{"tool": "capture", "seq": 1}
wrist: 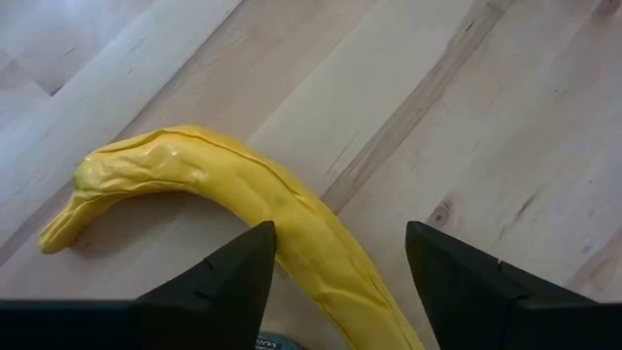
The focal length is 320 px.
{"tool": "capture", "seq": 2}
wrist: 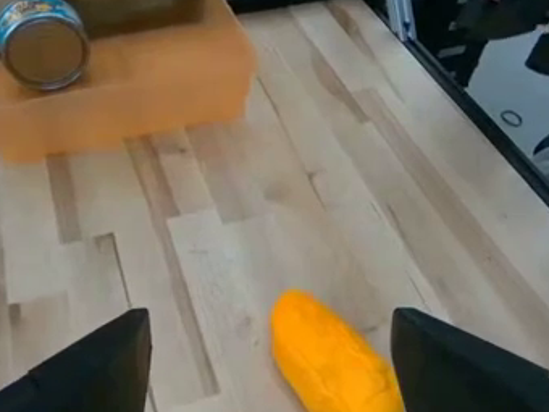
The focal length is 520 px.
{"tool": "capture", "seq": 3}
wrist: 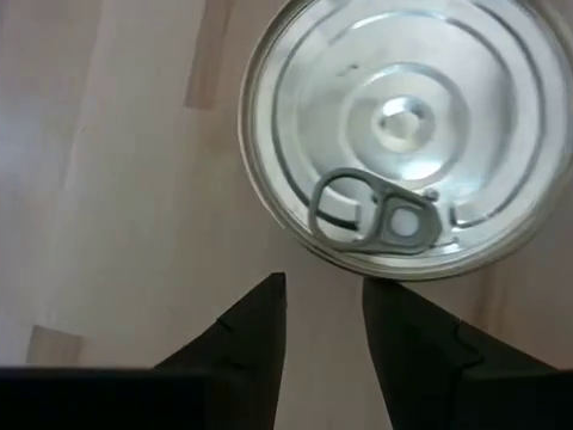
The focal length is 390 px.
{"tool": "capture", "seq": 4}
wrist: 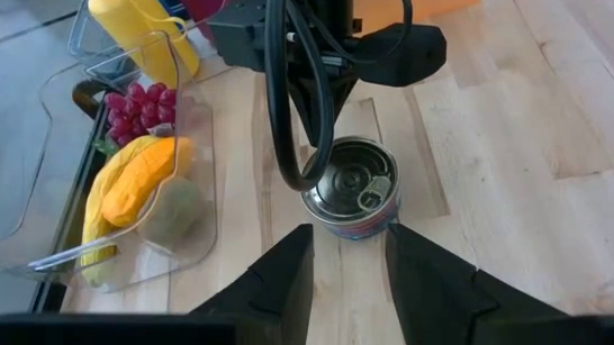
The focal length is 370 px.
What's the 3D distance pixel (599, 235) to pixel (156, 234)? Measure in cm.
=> Approx. 37.1 centimetres
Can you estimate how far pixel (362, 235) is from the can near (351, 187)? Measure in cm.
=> Approx. 4.6 centimetres
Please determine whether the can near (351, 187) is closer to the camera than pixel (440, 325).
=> No
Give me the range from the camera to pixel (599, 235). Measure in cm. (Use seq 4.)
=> Approx. 26.1 centimetres
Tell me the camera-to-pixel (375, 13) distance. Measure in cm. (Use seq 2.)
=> Approx. 66.0 centimetres
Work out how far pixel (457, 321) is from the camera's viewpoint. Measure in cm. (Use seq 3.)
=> Approx. 7.4 centimetres
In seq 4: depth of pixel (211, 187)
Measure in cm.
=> Approx. 40.8 centimetres
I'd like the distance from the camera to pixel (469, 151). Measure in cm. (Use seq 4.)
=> Approx. 33.0 centimetres
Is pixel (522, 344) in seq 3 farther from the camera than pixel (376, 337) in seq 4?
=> No
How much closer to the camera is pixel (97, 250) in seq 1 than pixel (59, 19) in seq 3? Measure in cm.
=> 2.3 centimetres
